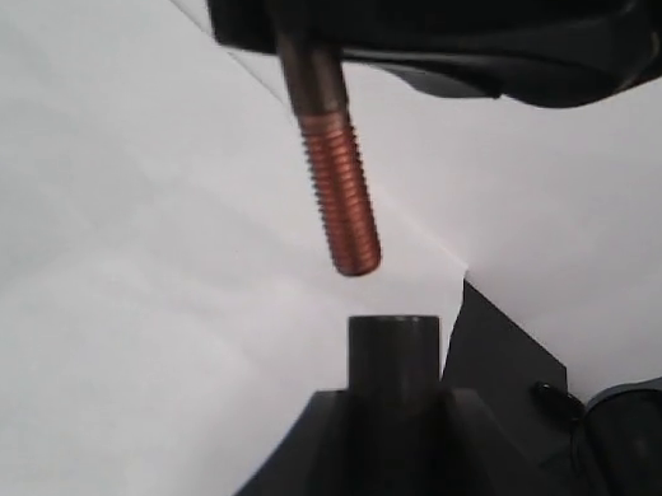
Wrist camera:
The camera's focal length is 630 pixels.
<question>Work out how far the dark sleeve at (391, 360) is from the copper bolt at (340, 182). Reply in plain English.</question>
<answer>The 3D distance between the dark sleeve and the copper bolt comes to 34 mm.</answer>
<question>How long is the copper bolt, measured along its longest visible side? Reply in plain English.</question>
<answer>The object referred to as the copper bolt is roughly 44 mm long.</answer>
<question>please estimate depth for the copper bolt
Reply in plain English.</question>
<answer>From where the picture was taken, the copper bolt is about 118 mm away.</answer>
